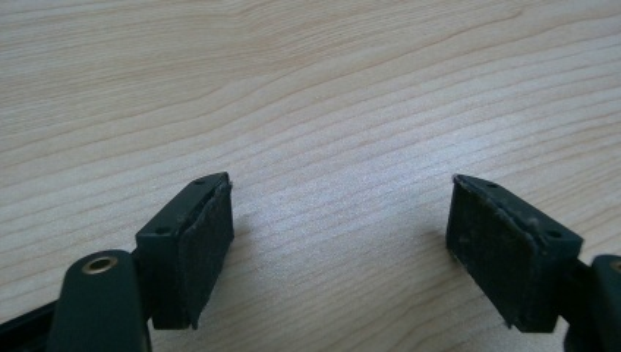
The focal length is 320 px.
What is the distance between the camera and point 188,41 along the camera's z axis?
155mm

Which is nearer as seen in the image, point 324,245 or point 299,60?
point 324,245

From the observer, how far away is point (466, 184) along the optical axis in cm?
8.6

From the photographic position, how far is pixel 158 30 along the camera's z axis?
15.8 cm

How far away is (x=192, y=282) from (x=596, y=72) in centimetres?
19.7

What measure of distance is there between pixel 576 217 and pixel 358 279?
0.085 meters

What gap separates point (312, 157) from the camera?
126mm

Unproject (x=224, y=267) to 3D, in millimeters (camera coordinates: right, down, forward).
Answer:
(-29, 31, 106)

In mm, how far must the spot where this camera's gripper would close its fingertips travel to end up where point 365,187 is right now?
14

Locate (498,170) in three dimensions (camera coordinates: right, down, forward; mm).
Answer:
(74, -2, 125)

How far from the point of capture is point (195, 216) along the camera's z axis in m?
0.071

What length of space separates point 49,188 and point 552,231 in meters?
0.155

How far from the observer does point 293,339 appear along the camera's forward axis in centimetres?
9.7

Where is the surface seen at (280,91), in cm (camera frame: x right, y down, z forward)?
(-1.3, -3.7, 14.1)

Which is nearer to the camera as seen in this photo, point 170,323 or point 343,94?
point 170,323

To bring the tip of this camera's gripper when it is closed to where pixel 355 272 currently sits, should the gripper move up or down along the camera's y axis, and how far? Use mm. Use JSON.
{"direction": "down", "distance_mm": 25}

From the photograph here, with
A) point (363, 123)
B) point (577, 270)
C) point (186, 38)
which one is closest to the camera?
point (577, 270)

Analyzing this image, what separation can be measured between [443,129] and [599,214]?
6.4cm

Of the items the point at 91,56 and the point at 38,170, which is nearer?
the point at 38,170

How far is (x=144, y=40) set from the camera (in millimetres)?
154

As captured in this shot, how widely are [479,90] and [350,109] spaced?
0.201ft

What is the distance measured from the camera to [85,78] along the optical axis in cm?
14.2

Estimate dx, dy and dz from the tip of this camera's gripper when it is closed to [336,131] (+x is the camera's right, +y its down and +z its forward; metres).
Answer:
(0.001, -0.026, 0.018)

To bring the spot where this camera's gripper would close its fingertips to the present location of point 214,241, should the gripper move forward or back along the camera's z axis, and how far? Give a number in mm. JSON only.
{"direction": "back", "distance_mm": 34}

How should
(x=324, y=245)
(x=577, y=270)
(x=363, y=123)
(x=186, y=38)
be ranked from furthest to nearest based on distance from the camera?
(x=186, y=38), (x=363, y=123), (x=324, y=245), (x=577, y=270)

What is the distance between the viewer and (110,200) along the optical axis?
11.5 centimetres
